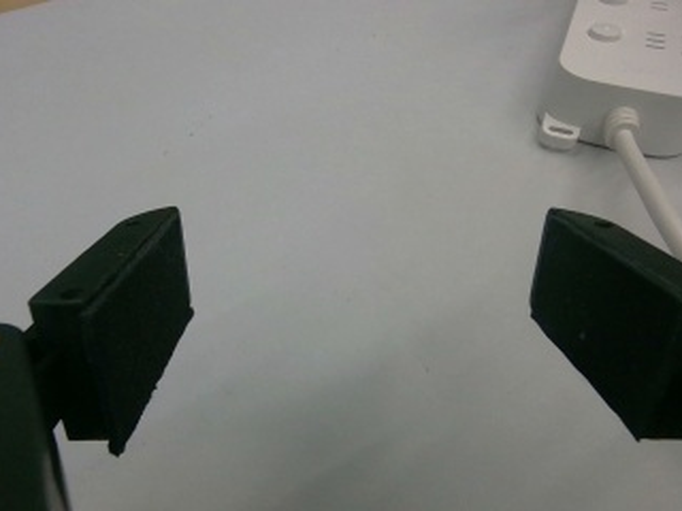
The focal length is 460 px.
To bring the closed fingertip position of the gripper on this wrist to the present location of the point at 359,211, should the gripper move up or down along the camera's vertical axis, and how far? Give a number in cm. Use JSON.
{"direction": "up", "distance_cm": 2.1}

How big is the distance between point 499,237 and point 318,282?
0.077 m

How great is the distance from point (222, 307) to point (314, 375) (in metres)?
0.046

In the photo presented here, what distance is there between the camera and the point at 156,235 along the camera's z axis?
0.285 ft

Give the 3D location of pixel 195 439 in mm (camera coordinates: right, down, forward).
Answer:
(-47, 59, 145)

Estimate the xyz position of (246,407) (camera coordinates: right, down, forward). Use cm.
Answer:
(-3.1, 5.0, 15.2)

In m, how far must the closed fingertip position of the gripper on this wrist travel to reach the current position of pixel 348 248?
0.081

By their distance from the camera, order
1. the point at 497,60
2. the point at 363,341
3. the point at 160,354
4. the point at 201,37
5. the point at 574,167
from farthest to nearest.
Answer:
the point at 201,37
the point at 497,60
the point at 574,167
the point at 363,341
the point at 160,354

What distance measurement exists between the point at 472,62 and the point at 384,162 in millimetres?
106

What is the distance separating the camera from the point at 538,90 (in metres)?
0.258

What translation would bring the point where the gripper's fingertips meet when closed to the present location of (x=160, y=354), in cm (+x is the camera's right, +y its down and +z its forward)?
(-4.1, 1.7, -2.4)

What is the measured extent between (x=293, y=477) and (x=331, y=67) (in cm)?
23.4

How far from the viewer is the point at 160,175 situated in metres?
0.227

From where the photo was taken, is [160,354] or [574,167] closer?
[160,354]

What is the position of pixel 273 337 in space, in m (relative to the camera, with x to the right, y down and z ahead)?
(-0.024, 0.030, 0.168)

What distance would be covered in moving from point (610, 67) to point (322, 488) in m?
0.215

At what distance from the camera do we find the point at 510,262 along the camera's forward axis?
0.605 feet

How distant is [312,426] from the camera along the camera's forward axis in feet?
0.482

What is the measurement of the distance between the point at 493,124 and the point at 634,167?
0.249 ft

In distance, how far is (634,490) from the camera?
132 mm

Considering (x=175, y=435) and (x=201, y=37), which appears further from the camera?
(x=201, y=37)

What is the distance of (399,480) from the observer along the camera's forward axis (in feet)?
0.446

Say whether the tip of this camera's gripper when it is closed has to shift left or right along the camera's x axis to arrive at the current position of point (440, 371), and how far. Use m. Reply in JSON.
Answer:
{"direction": "right", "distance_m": 0.027}

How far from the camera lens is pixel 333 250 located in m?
0.192

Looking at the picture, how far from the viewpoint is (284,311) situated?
0.572 ft

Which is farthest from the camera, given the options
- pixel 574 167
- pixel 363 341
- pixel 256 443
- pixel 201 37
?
pixel 201 37

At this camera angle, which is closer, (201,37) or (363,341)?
(363,341)
